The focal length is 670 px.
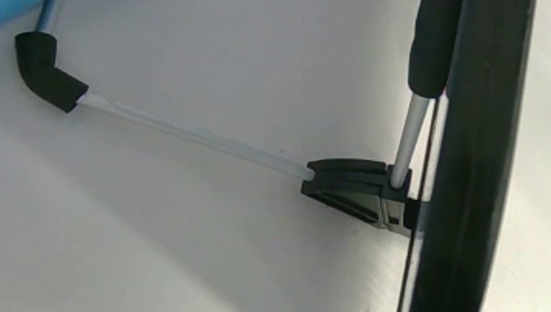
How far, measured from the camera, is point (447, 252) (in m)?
0.065

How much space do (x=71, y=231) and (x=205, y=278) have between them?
1.78 inches

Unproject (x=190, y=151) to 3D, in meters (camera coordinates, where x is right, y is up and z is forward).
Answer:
(-0.028, 0.001, 0.244)

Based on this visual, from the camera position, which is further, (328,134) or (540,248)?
(540,248)

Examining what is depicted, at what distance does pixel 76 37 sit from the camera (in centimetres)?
23.6

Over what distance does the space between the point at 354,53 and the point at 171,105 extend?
8.9 centimetres

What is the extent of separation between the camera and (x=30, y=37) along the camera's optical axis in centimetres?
22.3

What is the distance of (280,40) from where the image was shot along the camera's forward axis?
27.6 centimetres

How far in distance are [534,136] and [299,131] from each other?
5.95 inches

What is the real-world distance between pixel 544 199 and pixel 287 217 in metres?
0.161

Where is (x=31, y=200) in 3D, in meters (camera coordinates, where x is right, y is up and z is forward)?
(-0.071, -0.014, 0.215)

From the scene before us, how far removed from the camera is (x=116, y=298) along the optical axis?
219 millimetres

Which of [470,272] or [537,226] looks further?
[537,226]

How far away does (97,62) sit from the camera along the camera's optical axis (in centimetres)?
23.7

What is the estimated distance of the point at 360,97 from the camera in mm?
290

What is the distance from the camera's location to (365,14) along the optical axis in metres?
0.303

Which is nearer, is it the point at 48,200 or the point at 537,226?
the point at 48,200
